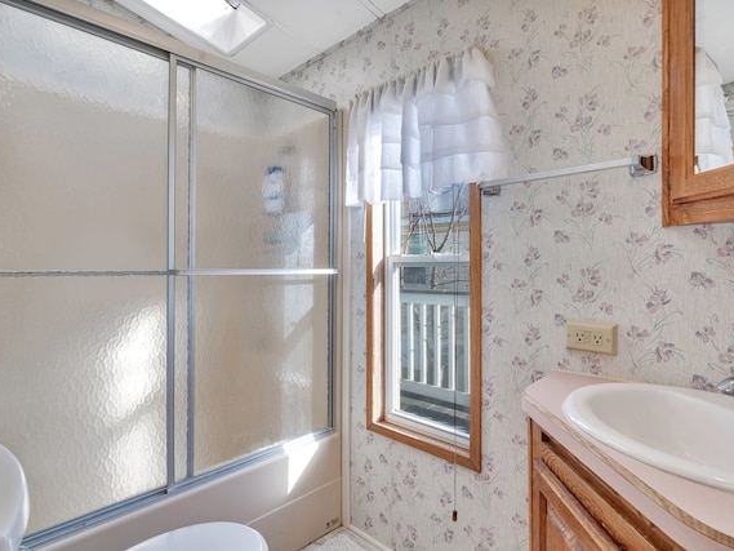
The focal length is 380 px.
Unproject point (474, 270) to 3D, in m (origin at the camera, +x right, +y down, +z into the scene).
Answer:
(0.41, -0.02, 1.44)

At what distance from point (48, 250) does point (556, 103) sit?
1.65 metres

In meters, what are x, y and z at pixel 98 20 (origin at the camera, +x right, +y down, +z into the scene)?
(-0.84, -0.80, 1.22)

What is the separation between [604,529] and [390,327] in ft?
4.03

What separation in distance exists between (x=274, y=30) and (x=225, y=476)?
6.61 ft

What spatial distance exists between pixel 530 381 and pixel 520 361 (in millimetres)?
70

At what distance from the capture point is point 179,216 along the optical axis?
142 cm

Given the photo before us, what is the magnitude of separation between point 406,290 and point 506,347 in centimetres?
61

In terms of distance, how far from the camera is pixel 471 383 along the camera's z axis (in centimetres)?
144

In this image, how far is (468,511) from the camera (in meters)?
1.45

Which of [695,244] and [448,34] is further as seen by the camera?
[448,34]

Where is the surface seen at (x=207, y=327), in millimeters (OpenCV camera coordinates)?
(-622, 202, 1508)

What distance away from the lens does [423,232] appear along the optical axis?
1.76 meters

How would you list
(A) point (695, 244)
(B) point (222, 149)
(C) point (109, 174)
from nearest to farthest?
(A) point (695, 244)
(C) point (109, 174)
(B) point (222, 149)

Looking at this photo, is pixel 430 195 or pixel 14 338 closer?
pixel 14 338

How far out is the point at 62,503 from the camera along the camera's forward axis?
3.90 ft

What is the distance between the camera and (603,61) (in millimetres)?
1140

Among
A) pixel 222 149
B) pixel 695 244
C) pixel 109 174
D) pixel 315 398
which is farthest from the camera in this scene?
pixel 315 398

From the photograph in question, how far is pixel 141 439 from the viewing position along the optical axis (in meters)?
1.34

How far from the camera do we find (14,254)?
1.12 m

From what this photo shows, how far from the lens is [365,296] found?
1.85 meters

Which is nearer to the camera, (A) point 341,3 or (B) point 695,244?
(B) point 695,244

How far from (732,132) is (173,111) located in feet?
5.28
